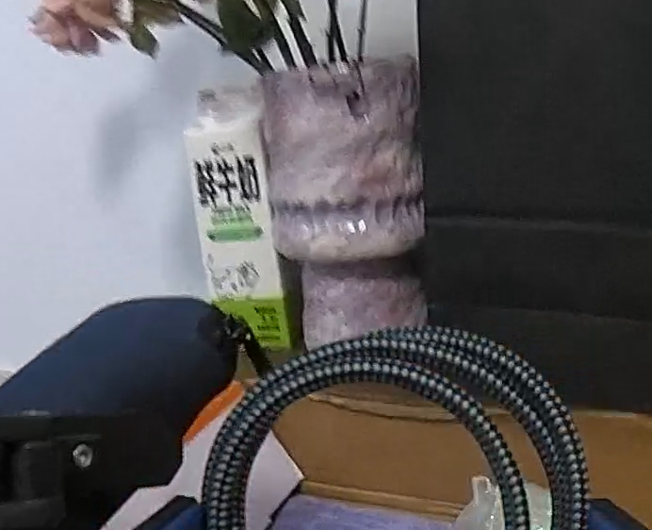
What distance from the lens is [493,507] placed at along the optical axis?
276 mm

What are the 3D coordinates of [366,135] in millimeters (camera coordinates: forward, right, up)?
(507, 28, 95)

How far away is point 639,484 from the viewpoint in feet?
1.016

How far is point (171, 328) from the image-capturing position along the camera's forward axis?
19.2 centimetres

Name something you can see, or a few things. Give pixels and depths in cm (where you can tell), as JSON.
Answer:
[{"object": "coiled braided cable", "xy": [393, 502]}, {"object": "pouch", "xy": [120, 370], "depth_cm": 17.7}]

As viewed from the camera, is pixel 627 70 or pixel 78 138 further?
pixel 78 138

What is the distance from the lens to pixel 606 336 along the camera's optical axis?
0.446m

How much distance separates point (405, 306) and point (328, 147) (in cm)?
14.5

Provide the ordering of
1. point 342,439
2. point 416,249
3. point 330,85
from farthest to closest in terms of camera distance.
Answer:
point 416,249 > point 330,85 > point 342,439

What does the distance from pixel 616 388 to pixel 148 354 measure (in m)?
0.368

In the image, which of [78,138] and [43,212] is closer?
[78,138]

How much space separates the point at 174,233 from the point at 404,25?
36.4 cm

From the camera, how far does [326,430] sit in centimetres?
38.5

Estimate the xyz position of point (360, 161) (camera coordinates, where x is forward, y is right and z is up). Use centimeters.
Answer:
(51.0, 2.4, 7.6)

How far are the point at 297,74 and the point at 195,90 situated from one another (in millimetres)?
253

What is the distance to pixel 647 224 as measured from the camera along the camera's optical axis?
41.7cm

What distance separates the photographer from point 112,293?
0.890 meters

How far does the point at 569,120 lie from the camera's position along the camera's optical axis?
42.8 cm
